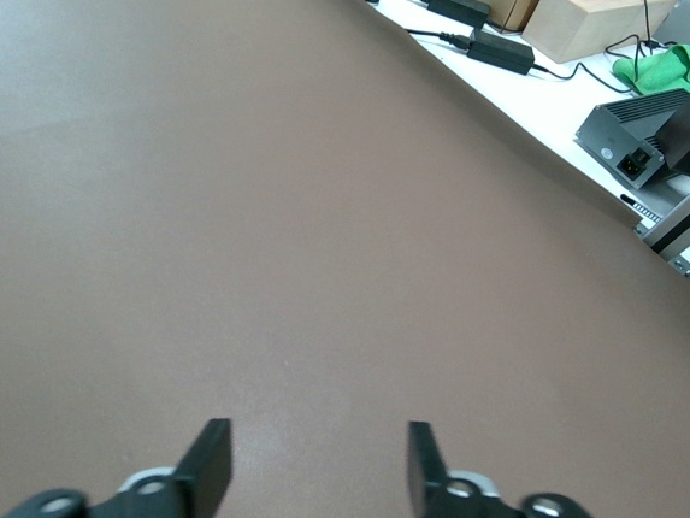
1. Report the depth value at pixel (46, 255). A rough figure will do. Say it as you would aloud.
thirty-five centimetres
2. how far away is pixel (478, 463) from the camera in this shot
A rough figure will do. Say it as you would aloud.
thirty-two centimetres
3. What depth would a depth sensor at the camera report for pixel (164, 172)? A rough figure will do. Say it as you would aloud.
forty-three centimetres
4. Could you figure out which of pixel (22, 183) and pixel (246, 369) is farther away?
pixel (22, 183)
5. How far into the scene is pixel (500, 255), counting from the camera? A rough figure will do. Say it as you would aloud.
forty-six centimetres
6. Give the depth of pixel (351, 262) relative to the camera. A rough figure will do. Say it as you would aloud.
forty-one centimetres
